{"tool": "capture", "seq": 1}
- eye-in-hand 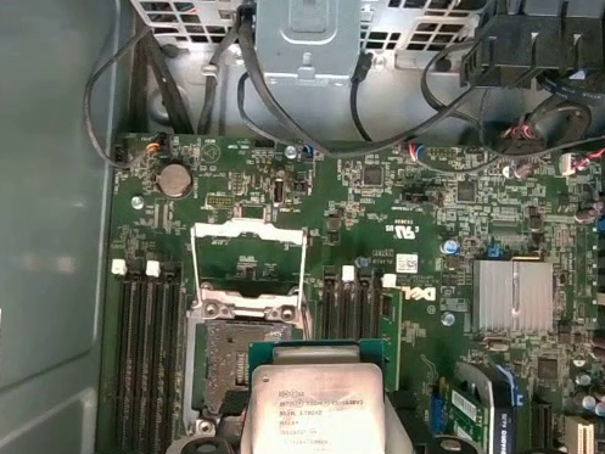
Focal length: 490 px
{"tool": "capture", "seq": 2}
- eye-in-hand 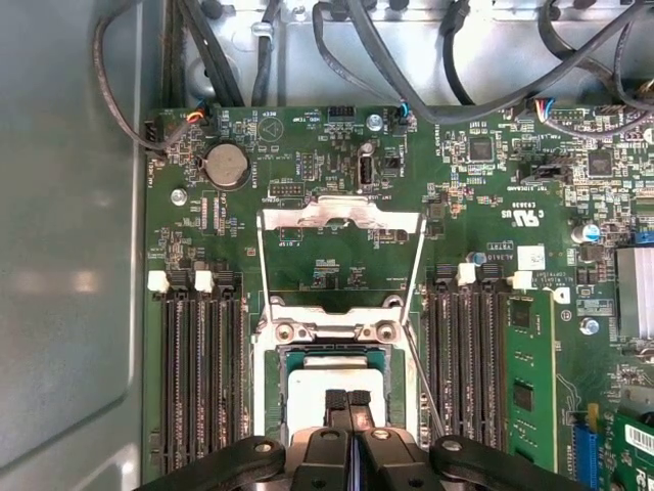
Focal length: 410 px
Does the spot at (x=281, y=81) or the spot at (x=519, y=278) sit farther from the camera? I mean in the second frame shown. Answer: spot at (x=281, y=81)
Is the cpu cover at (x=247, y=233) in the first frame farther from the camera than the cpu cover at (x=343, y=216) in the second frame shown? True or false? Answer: True.
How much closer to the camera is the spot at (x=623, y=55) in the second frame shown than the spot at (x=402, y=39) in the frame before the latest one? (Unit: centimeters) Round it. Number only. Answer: 9
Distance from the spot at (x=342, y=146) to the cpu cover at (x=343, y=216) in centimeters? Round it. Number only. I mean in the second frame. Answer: 4
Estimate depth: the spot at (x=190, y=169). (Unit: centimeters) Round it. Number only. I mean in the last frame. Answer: 20
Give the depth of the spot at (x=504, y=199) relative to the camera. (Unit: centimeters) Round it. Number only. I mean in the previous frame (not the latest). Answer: 30
